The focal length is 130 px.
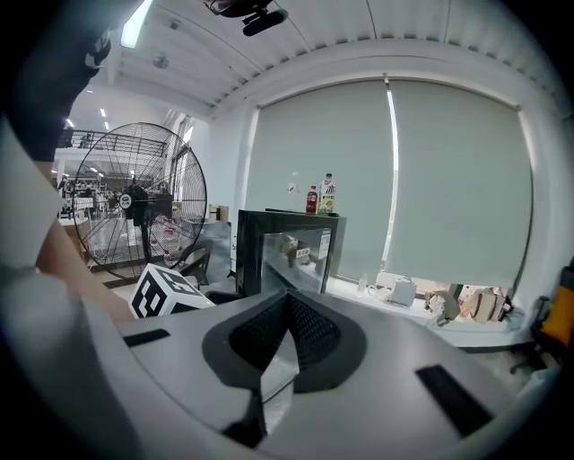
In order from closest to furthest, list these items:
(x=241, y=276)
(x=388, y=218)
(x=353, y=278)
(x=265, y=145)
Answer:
(x=241, y=276) → (x=388, y=218) → (x=353, y=278) → (x=265, y=145)

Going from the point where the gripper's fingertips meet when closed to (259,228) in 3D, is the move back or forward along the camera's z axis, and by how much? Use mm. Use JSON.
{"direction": "forward", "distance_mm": 154}

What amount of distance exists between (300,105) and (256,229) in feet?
6.104

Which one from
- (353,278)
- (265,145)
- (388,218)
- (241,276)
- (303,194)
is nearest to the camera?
(241,276)

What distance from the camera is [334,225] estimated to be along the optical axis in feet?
1.585

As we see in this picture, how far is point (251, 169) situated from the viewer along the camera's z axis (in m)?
1.844

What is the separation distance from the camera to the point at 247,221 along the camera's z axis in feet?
0.812

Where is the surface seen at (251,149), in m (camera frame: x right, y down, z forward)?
(-0.561, -1.108, 1.811)

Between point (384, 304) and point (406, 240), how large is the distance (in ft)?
1.862

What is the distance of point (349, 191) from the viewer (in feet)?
3.878

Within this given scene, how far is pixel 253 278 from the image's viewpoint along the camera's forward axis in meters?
0.270

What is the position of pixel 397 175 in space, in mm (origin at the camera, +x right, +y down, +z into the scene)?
(917, -418, 937)

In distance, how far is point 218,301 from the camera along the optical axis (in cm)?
21.4

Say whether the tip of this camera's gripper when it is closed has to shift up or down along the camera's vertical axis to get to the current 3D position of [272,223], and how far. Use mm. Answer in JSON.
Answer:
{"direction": "up", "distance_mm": 57}

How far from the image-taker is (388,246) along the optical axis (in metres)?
1.020

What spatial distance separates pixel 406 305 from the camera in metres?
0.832

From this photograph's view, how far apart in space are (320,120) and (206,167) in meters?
2.073

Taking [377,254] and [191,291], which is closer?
[191,291]

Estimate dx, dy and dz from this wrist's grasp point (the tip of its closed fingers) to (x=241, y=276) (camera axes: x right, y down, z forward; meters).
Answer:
(-0.092, 0.053, 0.156)

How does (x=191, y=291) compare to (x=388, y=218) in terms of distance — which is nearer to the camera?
(x=191, y=291)

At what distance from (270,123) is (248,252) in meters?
2.001

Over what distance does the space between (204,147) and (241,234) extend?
297.3 cm

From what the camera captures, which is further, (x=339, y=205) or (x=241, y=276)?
(x=339, y=205)

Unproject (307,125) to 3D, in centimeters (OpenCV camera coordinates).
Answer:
(19.9, -113.9, 134.6)

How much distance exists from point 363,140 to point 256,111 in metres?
1.661

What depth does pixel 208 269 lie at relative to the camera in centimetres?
154.2

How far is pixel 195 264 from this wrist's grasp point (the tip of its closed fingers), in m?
1.171
